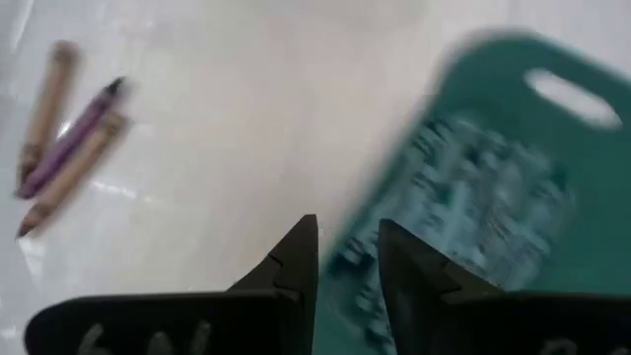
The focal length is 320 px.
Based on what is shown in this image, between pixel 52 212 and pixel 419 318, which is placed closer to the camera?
pixel 419 318

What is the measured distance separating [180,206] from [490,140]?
0.580 ft

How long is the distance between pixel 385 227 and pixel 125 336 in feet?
0.233

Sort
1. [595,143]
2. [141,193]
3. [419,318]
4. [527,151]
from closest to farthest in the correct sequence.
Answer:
[419,318]
[595,143]
[527,151]
[141,193]

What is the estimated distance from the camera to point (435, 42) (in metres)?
0.193

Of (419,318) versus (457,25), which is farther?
(457,25)

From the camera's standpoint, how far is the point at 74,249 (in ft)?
0.603

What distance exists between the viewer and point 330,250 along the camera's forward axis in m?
0.173

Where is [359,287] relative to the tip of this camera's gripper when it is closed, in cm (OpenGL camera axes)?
(1.0, -3.6, -5.1)

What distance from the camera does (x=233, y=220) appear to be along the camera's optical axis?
0.593 ft

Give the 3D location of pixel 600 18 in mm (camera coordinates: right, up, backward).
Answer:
(169, 97, -188)

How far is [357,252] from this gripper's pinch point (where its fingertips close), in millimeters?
59

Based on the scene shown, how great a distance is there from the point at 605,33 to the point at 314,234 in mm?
222

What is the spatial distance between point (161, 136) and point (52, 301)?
0.367 ft

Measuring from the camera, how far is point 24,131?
0.658 feet

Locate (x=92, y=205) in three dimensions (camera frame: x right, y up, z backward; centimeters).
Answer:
(-13.7, -1.6, -18.8)

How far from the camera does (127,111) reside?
198 mm

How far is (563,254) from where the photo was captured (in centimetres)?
15.0

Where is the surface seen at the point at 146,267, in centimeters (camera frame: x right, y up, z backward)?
(-9.9, -5.0, -17.9)

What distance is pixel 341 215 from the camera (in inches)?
6.98

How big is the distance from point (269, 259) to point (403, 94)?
0.148 m

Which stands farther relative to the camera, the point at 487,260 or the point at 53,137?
the point at 53,137

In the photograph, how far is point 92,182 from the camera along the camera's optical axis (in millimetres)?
191

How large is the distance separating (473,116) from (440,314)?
0.134m

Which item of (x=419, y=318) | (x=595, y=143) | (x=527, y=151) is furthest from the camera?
(x=527, y=151)

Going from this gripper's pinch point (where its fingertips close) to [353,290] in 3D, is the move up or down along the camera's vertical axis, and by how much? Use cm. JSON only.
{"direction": "down", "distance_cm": 3.8}

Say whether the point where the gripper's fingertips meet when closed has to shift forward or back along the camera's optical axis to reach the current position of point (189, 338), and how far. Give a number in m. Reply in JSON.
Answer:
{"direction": "back", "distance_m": 0.073}
